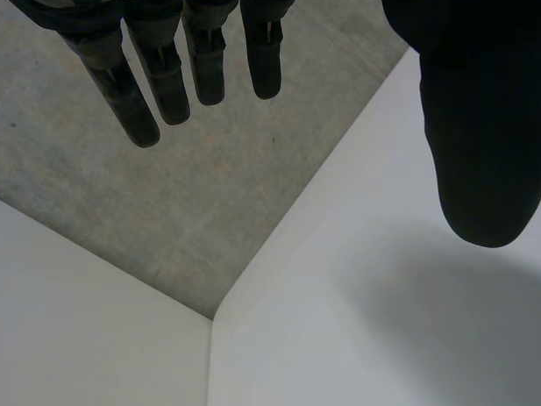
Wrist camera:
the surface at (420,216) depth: 332 mm.
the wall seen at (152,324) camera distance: 551 mm.
